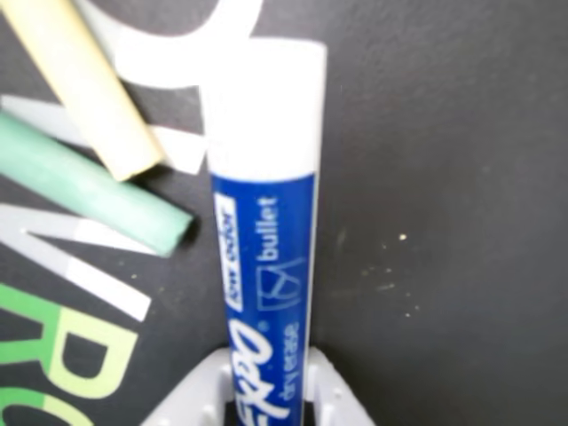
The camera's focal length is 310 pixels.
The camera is 61 millimeters above the table.
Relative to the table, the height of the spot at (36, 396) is 0 millimeters.
